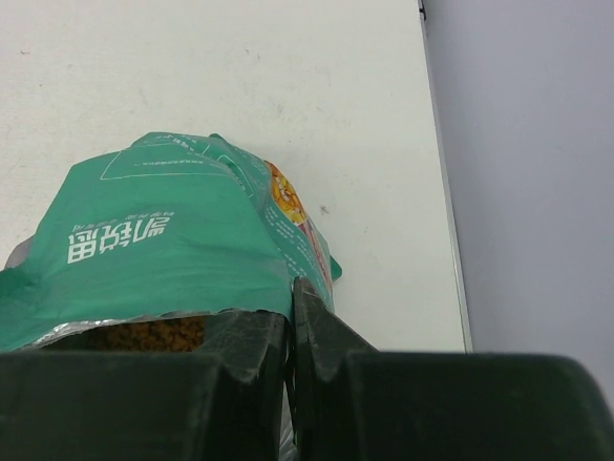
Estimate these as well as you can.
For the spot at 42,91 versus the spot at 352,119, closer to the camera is the spot at 42,91.
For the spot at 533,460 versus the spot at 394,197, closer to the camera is the spot at 533,460.
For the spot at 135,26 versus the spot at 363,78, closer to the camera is the spot at 135,26.
